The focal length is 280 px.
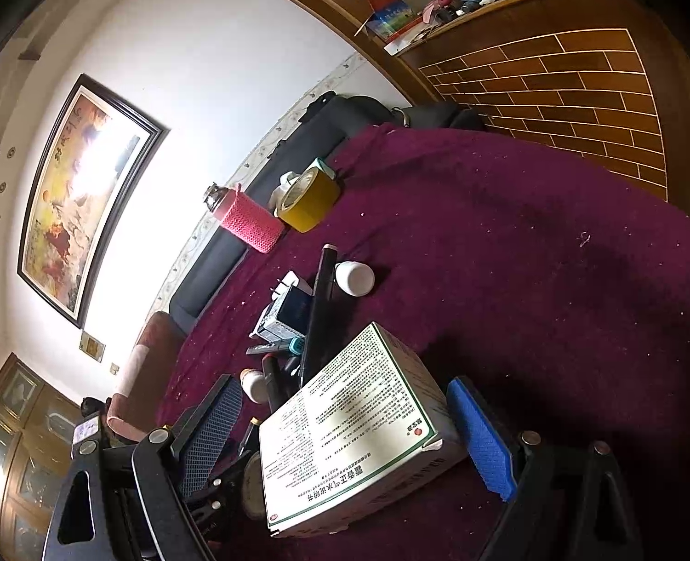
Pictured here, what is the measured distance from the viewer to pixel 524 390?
3.88 inches

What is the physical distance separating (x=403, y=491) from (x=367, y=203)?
30.7 centimetres

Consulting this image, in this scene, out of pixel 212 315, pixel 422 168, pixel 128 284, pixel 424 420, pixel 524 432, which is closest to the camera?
pixel 524 432

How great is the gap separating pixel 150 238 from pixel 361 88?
5.553 feet

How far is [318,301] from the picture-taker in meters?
0.229

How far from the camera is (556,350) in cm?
9.6

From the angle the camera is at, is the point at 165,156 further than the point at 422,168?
Yes

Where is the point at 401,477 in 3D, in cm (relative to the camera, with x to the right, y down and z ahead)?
(2.2, 7.4, 8.7)

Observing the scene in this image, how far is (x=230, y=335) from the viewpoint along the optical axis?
0.462 meters

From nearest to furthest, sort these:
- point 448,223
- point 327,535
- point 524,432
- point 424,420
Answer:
point 524,432 → point 424,420 → point 327,535 → point 448,223

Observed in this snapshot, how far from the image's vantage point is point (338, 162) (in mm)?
559

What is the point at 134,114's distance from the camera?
117.2 cm

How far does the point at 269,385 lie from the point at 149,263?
1.978 meters

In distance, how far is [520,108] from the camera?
63.5cm

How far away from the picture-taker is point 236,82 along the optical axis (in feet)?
4.255

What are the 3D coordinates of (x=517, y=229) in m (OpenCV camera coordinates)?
(0.106, -0.033, 0.150)

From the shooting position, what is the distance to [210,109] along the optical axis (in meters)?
1.338

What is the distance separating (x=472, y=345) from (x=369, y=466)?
0.082 m

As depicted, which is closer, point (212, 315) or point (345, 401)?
point (345, 401)

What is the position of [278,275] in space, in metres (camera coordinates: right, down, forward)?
(-0.105, -0.009, 0.437)

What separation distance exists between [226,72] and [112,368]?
269.7cm

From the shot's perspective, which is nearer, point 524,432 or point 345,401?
point 524,432

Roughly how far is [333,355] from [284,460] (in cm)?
10.2
